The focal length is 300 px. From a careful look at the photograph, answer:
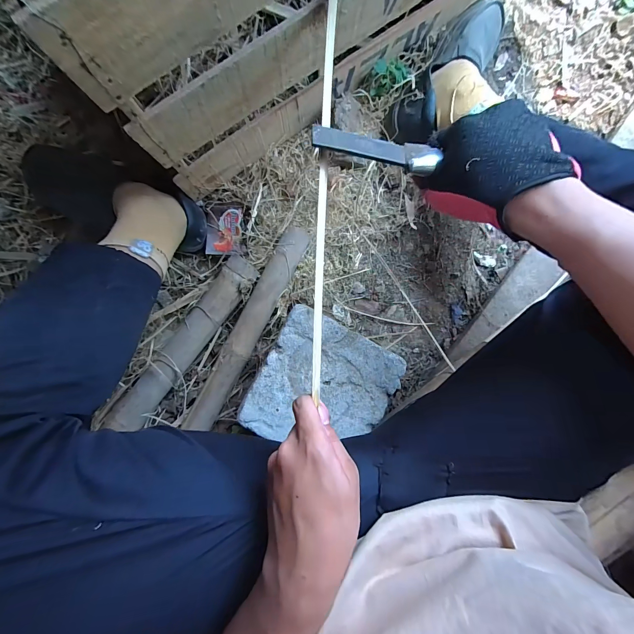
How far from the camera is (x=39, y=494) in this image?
20.1cm

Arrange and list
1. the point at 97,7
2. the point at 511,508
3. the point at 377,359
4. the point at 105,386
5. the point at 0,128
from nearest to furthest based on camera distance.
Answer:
the point at 97,7, the point at 511,508, the point at 105,386, the point at 377,359, the point at 0,128

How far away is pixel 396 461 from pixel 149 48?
1.461ft

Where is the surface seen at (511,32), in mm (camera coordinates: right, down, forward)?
(348, -508, 540)

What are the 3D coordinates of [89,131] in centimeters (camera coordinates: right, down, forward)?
(-38.9, -31.7, 51.5)

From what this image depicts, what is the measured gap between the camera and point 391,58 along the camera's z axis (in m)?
0.474

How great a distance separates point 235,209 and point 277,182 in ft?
0.283

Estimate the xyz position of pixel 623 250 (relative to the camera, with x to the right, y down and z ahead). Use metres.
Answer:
(0.219, -0.048, 0.216)

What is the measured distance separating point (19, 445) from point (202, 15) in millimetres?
366

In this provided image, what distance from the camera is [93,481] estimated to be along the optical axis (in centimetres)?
22.2

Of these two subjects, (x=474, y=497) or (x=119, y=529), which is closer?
(x=119, y=529)

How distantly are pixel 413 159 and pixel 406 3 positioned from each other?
279mm

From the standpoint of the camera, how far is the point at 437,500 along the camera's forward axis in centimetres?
28.6

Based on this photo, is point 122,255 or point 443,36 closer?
point 122,255

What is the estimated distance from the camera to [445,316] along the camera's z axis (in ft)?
1.814

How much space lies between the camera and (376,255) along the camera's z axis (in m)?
0.538

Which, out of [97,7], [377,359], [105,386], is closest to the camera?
[97,7]

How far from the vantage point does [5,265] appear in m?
0.538

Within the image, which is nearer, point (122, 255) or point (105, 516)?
point (105, 516)

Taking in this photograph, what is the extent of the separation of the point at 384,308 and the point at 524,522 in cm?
34.9

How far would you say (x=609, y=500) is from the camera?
0.442 metres

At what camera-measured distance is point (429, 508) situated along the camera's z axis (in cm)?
27.5

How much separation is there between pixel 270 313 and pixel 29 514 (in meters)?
0.364
